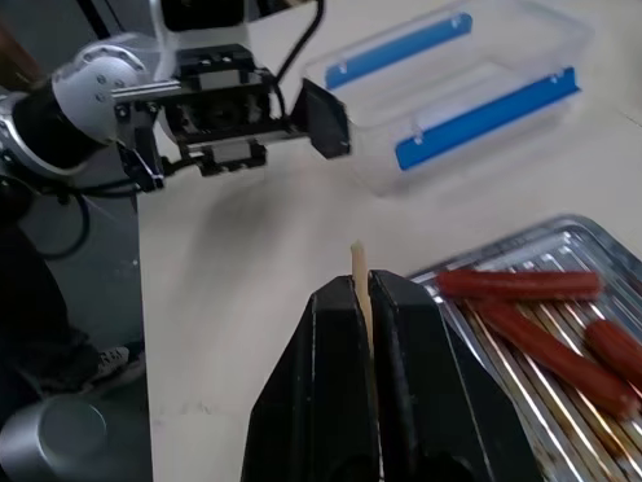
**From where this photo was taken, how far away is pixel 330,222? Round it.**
39 cm

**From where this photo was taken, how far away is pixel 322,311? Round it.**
7 cm

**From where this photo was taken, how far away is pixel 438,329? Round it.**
7 cm

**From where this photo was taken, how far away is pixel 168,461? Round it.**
28 cm

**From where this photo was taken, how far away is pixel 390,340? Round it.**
7 cm

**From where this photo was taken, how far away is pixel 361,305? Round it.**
8 cm

